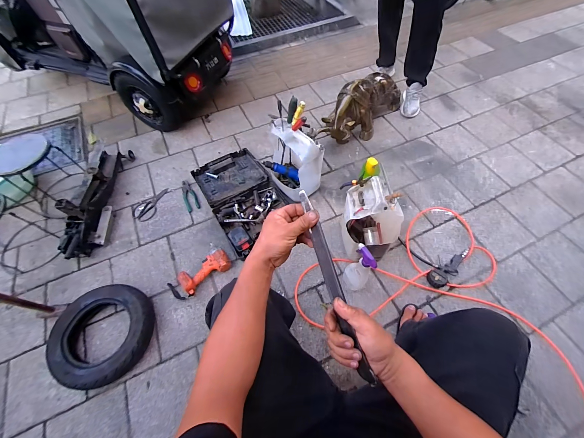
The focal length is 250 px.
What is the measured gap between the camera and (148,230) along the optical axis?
1174mm

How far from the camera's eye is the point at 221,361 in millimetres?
400

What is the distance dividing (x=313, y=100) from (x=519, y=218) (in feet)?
4.158

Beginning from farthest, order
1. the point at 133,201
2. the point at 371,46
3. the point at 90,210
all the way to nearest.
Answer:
the point at 371,46 → the point at 133,201 → the point at 90,210

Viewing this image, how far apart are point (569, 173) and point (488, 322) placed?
139.8cm

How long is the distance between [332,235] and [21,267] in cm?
141.8

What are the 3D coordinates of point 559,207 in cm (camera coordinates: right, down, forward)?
(127.1, -5.3, 119.2)

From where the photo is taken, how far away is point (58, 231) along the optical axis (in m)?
1.262

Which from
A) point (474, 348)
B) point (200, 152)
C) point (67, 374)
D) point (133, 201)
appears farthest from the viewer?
point (200, 152)

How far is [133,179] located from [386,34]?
1662 millimetres

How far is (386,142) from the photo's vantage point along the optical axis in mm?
1427

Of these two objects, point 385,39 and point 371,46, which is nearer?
point 385,39

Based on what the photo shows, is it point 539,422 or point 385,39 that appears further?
point 385,39

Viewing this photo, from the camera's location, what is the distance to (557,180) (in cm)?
129.7

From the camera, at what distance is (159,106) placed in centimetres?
131.1

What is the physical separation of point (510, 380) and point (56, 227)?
1.822 m

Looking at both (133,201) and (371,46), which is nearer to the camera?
(133,201)

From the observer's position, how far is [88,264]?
1150mm

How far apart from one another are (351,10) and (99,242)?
2.651 meters

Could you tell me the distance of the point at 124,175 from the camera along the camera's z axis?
1.325 metres

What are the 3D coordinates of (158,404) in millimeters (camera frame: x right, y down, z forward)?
(-443, 616, 834)

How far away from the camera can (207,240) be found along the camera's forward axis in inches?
45.04

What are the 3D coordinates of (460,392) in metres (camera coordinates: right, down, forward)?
(0.347, 0.356, 0.515)
